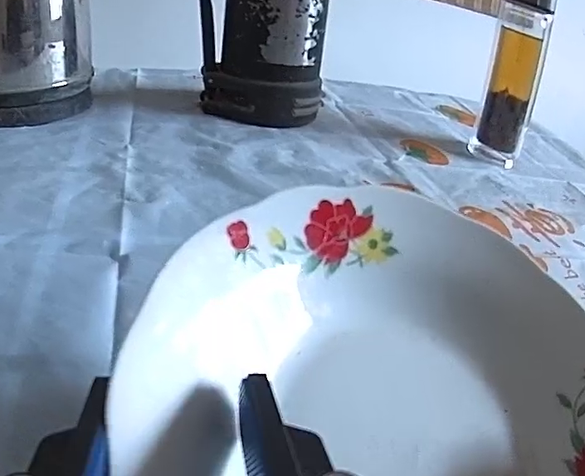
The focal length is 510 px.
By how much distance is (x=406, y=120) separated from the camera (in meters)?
0.635

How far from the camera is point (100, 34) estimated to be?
1.593 meters

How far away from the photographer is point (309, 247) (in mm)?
163

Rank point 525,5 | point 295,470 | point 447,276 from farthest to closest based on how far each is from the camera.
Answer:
1. point 525,5
2. point 447,276
3. point 295,470

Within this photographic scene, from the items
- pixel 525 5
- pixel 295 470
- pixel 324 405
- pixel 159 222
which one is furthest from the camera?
pixel 525 5

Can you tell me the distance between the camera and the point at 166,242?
304 millimetres

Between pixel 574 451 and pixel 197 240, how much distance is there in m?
0.147

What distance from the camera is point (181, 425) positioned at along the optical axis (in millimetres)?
108

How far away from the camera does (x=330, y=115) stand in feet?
1.924

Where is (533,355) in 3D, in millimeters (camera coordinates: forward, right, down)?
(171, 92, 41)

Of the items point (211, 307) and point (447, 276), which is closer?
point (211, 307)

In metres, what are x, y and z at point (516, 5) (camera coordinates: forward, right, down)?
(0.483, 0.260, -0.252)

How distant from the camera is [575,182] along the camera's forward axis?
1.907ft

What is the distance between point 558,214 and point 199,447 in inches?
18.66

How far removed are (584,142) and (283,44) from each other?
2.371 m

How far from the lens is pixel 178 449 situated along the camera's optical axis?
4.08 inches

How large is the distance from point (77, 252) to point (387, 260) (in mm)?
191

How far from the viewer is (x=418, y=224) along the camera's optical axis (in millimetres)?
179

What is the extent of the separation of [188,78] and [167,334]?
58.1cm

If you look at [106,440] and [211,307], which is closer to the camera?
[106,440]

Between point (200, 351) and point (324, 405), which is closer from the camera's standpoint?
point (200, 351)

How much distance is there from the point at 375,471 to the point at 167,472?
6.7 cm

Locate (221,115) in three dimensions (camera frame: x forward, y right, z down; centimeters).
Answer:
(52.0, -7.1, -12.9)
